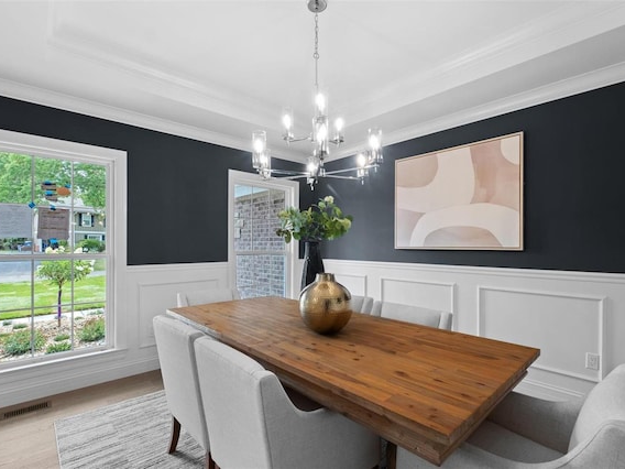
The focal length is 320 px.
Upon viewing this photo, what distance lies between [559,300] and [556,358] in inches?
18.2

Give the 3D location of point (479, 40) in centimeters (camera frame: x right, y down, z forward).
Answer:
(119, -138, 227)

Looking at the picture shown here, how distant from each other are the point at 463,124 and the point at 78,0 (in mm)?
3097

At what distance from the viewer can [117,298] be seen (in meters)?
3.14

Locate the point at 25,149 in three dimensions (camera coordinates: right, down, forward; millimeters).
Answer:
(-2372, -707, 2745)

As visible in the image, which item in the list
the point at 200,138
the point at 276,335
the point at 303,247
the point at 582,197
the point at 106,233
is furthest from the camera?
the point at 303,247

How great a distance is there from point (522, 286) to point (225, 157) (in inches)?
132

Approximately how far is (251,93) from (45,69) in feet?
5.11

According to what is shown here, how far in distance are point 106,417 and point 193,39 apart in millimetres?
2809

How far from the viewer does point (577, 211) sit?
2.46 m

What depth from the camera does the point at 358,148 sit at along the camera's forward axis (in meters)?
4.10

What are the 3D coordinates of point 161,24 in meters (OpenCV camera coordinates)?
(-1.00, -1.39, 2.18)

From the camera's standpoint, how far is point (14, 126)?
2.67 meters

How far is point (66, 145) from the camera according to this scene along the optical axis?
2886 mm

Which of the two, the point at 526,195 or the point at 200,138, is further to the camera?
the point at 200,138

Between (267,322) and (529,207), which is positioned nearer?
(267,322)

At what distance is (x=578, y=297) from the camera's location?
242 centimetres

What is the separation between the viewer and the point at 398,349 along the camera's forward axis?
1475mm

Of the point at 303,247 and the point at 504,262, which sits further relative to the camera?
the point at 303,247

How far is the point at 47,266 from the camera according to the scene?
2855 mm

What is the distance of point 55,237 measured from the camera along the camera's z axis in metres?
2.86

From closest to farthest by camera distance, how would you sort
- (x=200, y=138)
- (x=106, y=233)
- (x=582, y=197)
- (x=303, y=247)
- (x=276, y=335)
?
1. (x=276, y=335)
2. (x=582, y=197)
3. (x=106, y=233)
4. (x=200, y=138)
5. (x=303, y=247)

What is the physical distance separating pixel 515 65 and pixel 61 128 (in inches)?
145
